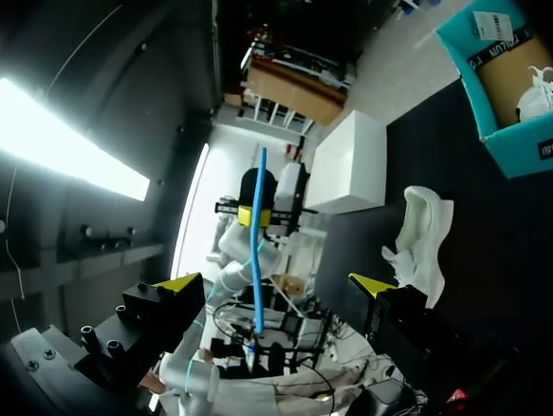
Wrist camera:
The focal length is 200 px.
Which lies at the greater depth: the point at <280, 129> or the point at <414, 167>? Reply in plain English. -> The point at <280, 129> is more distant.
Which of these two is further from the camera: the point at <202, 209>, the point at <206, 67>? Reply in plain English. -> The point at <202, 209>.
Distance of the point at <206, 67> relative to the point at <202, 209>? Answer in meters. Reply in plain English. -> My estimate is 3.34 m.
